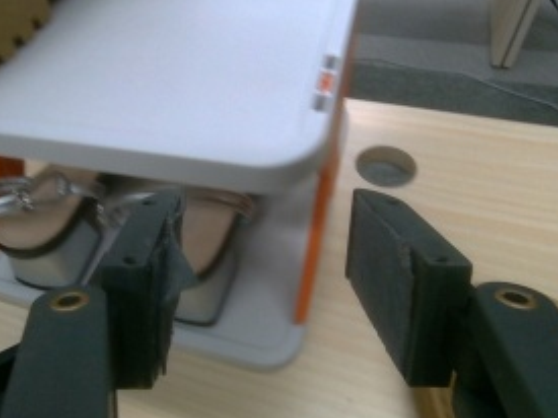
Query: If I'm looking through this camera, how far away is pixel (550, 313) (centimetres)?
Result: about 6.9 cm
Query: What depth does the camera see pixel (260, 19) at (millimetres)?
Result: about 202 mm
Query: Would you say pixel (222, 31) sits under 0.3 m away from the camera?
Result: yes
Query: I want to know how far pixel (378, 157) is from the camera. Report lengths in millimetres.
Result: about 384 mm
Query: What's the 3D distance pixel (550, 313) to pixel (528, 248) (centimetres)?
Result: about 28.5 cm
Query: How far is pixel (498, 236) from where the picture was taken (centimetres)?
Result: about 33.0 cm
